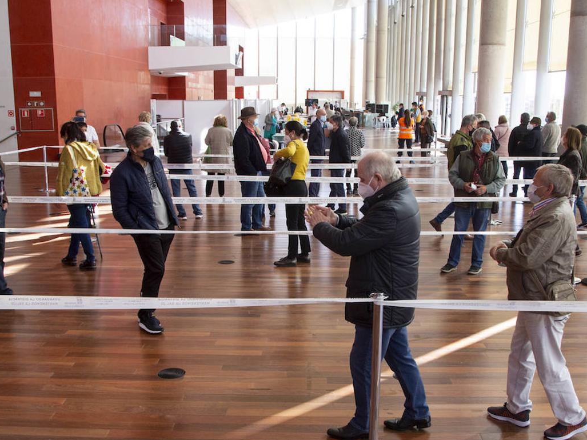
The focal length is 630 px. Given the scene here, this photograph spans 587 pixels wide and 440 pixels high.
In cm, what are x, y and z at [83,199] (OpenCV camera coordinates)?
(-223, -21, 660)

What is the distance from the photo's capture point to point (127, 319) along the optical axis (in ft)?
17.5

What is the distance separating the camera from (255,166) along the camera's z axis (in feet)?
27.8

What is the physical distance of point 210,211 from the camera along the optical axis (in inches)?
421

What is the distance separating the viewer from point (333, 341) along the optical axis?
485 centimetres

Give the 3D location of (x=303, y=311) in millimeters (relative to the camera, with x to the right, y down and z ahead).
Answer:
(86, 810, 5568)

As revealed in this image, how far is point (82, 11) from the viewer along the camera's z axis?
61.9 ft

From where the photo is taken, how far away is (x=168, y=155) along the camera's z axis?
999cm

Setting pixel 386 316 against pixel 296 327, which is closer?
pixel 386 316

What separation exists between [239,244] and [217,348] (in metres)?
3.62

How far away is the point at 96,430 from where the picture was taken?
3.52 m

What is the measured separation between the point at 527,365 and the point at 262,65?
196ft

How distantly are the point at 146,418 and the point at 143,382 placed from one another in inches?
20.0

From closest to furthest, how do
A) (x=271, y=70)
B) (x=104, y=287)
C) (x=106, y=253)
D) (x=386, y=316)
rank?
(x=386, y=316) < (x=104, y=287) < (x=106, y=253) < (x=271, y=70)

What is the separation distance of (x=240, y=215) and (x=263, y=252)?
1.42 meters

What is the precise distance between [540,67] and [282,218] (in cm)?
1233

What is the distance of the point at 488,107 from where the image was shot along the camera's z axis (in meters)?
20.2

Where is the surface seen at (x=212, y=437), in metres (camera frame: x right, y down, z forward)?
(-0.45, 1.20, 3.45)

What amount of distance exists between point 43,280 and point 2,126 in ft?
41.4

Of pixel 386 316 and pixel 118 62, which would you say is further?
pixel 118 62

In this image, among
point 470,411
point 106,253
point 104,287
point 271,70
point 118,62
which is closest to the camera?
point 470,411

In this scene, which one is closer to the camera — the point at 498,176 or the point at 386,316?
the point at 386,316

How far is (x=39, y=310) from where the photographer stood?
18.6ft
